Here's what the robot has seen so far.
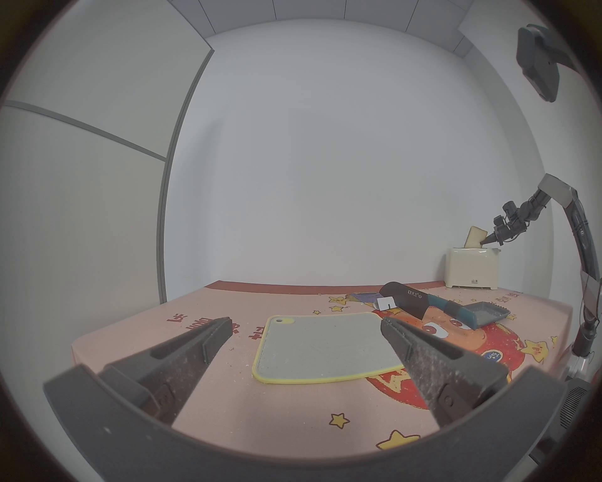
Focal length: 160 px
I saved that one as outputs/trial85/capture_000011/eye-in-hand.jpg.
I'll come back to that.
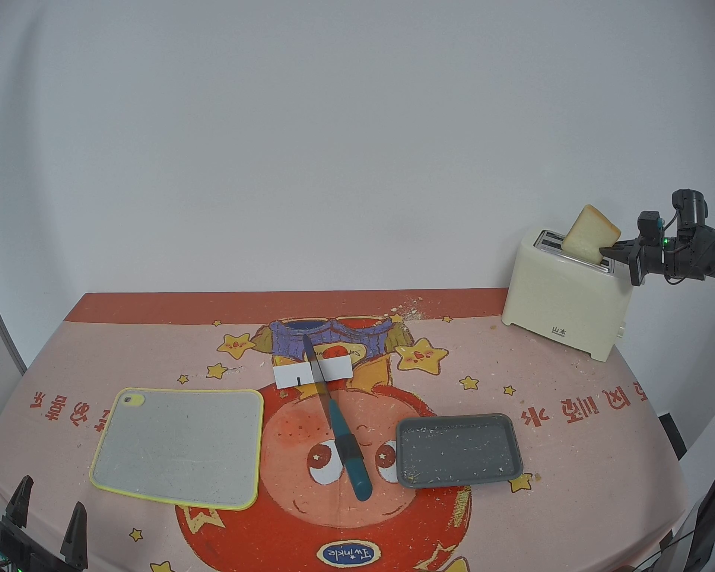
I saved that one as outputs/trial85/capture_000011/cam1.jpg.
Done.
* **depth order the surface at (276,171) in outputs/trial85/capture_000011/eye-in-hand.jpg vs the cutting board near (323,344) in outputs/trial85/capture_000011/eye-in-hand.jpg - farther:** surface at (276,171) in outputs/trial85/capture_000011/eye-in-hand.jpg
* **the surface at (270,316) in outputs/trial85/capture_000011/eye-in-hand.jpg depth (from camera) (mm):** 350
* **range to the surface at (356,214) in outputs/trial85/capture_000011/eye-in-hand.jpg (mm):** 647
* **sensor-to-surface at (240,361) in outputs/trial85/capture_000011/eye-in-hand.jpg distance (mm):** 195
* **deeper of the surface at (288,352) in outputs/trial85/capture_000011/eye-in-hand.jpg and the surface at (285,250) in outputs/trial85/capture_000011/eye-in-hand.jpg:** surface at (285,250) in outputs/trial85/capture_000011/eye-in-hand.jpg
